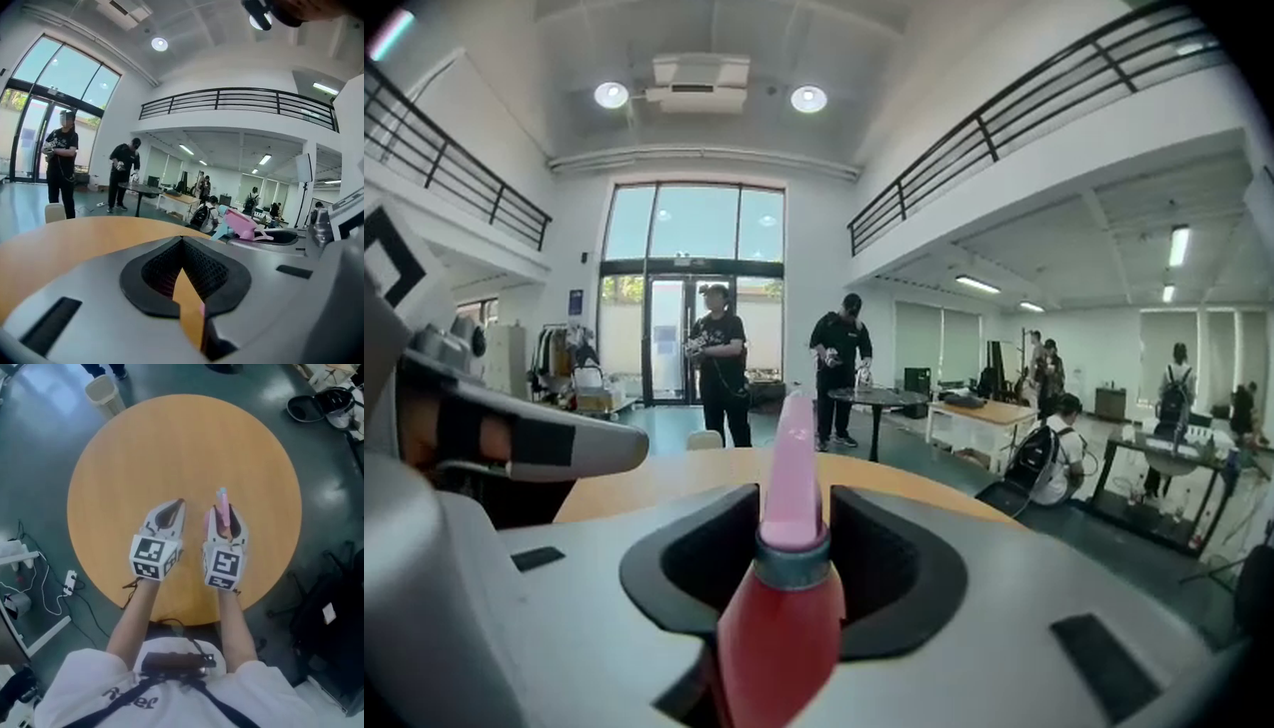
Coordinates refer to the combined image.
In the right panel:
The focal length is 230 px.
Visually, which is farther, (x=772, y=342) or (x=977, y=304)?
(x=977, y=304)

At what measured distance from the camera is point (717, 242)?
3.328m

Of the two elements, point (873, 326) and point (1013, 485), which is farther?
point (873, 326)

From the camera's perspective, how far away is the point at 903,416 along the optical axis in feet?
12.805

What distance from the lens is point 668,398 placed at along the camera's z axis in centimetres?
329.9

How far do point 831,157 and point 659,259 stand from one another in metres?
3.358

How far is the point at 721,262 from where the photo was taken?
335.9cm

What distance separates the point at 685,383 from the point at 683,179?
3.403 meters

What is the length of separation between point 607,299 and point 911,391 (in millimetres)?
5275

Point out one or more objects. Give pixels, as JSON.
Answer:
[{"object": "bottle", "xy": [776, 626]}]

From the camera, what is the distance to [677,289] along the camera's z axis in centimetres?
322.1

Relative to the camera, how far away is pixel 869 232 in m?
3.316

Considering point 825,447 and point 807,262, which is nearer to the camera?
point 825,447

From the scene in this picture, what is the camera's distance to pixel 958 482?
60.08 inches

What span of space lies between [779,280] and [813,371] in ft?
5.258

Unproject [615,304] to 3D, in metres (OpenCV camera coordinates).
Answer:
(-3.162, -0.957, 2.900)

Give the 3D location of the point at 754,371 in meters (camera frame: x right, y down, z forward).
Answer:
(-1.035, 0.123, 3.674)

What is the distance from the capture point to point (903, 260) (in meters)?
2.662
